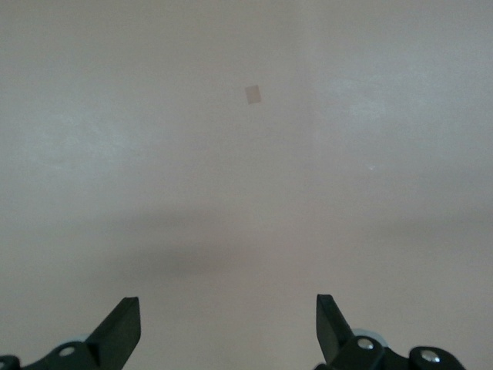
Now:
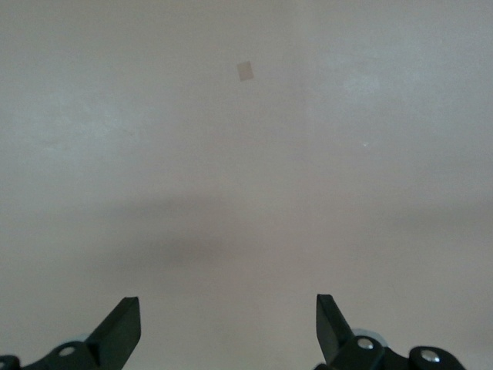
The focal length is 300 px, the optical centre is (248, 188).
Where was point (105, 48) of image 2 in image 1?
[115, 71]
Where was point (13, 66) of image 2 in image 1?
[25, 87]
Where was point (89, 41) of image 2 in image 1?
[101, 63]
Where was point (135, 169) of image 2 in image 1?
[142, 189]
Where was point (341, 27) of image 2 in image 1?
[348, 53]
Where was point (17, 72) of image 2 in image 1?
[29, 92]
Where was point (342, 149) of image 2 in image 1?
[348, 172]
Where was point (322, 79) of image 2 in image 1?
[329, 103]
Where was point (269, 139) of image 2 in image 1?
[276, 162]
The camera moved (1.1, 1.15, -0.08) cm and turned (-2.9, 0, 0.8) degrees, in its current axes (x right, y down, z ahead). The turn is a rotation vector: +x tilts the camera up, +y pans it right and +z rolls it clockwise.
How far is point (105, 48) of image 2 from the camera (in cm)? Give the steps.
Same point in image 1: (115, 71)
Lens distortion: small
Without the rotation = (115, 71) rotated by (2.9, 0, -0.8) degrees = (110, 55)
Disparity in y = 55 - 48 = 7 px, too small to triangulate
Estimated depth ≈ 51.6 cm
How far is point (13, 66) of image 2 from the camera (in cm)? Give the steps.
Same point in image 1: (25, 87)
Lens distortion: small
Without the rotation = (25, 87) rotated by (2.9, 0, -0.8) degrees = (19, 73)
Disparity in y = 73 - 66 = 7 px, too small to triangulate
Estimated depth ≈ 52.9 cm
